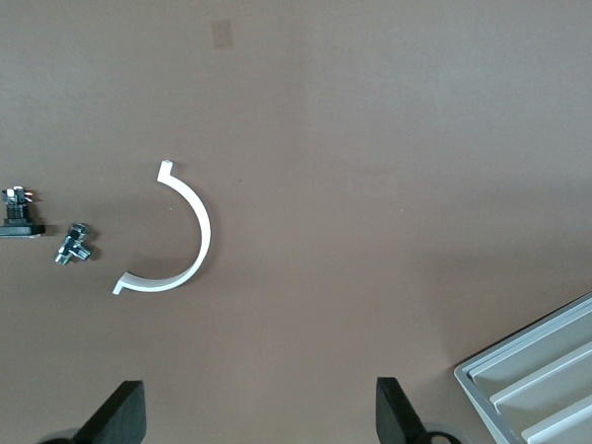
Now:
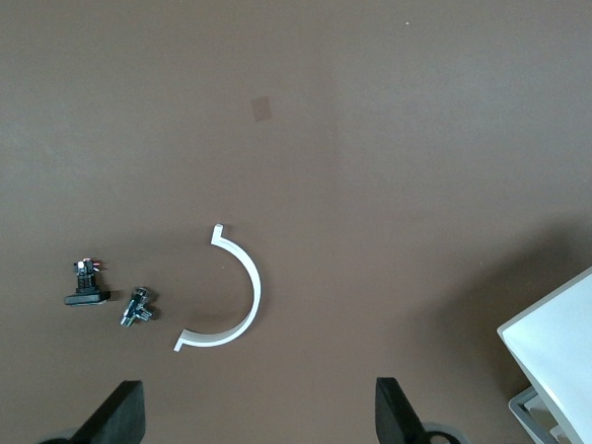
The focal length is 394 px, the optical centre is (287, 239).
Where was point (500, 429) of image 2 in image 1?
[441, 395]
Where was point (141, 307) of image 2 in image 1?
[78, 245]
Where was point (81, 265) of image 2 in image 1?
[11, 193]
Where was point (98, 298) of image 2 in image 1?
[30, 231]
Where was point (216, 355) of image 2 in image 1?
[158, 301]
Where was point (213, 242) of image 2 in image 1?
[160, 180]
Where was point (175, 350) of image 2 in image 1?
[114, 293]
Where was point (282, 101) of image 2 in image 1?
[245, 27]
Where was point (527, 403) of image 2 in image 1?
[472, 371]
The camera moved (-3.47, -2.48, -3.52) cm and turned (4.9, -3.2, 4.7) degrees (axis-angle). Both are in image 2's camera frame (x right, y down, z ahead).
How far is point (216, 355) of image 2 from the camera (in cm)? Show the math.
Same point in image 1: (158, 301)
Lens distortion: small
Corrected for the turn = (158, 301) rotated by (-4.9, 3.2, -4.7) degrees = (187, 344)
Disparity in x = 187 - 216 = -29 px
Pixels from centre = 187 - 287 = -100 px
Depth = (focal length × move right - pixels from centre × move ahead) / disparity = (394 × (-3.47) - (-100) × (-3.52)) / (-29) = (-1367.18 - 352) / (-29) = -1719.18 / (-29) = 59.3 cm
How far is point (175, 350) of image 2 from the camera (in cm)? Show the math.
Same point in image 1: (114, 293)
Lens distortion: small
Corrected for the turn = (114, 293) rotated by (-4.9, 3.2, -4.7) degrees = (143, 339)
Disparity in x = 143 - 175 = -32 px
Pixels from centre = 143 - 287 = -144 px
Depth = (focal length × move right - pixels from centre × move ahead) / disparity = (394 × (-3.47) - (-144) × (-3.52)) / (-32) = (-1367.18 - 506.88) / (-32) = -1874.06 / (-32) = 58.6 cm
